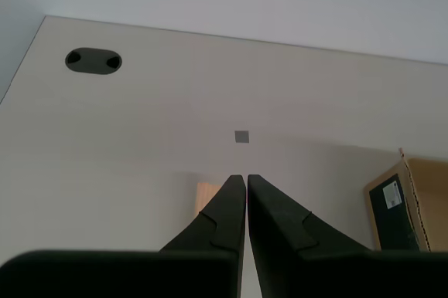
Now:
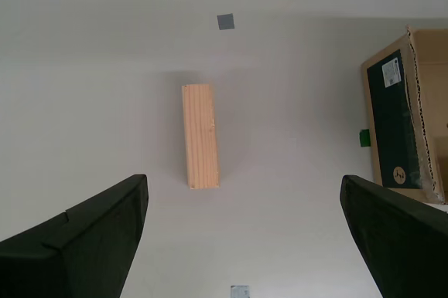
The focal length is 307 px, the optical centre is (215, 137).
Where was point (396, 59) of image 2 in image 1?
[395, 182]
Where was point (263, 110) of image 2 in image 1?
hidden
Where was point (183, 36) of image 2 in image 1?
[203, 143]
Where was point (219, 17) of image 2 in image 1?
[236, 132]
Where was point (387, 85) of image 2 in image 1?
[389, 206]
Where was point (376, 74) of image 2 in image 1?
[378, 196]
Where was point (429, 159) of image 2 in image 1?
hidden
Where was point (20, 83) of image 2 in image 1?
[50, 163]
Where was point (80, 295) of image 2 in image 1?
on the gripper
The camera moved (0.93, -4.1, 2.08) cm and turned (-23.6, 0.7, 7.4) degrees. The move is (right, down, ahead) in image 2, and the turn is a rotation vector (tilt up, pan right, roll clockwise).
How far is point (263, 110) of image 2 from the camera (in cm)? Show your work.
In image 1: hidden, so can't triangulate
Depth by eye ≈ 42.7 cm
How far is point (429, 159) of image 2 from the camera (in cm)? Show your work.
In image 1: hidden, so can't triangulate
Depth by eye ≈ 29.5 cm
